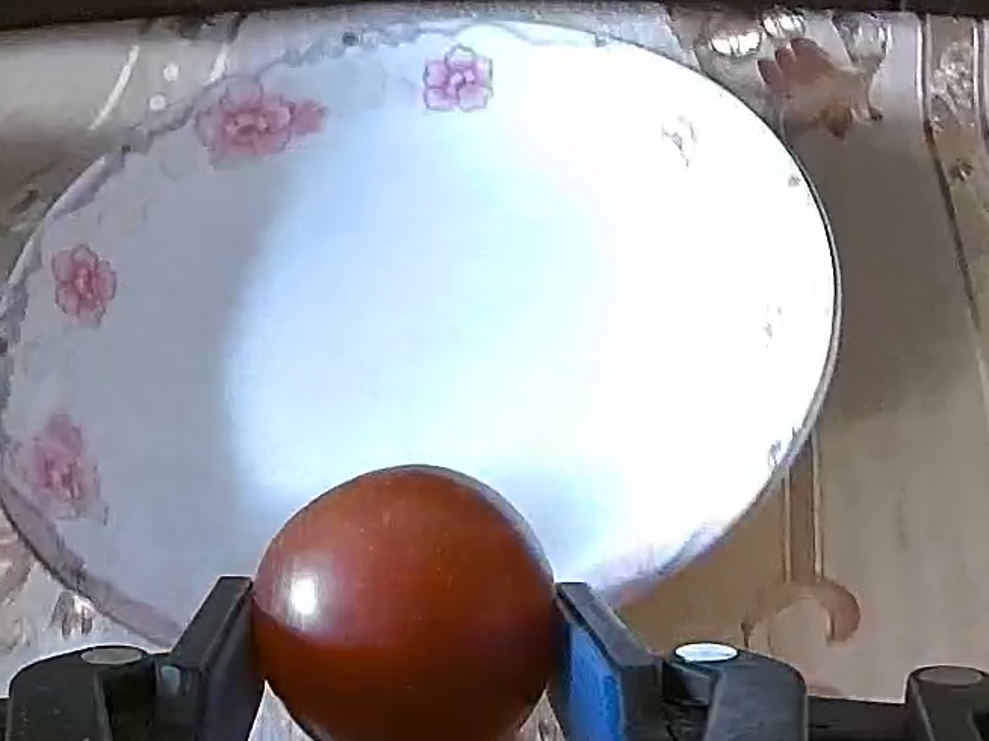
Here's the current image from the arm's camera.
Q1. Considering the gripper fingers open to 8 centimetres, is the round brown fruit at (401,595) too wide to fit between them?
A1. No

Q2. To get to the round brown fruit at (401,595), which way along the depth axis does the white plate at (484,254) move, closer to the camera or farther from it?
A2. closer

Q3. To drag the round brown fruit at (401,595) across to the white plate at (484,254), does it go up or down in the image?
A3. up

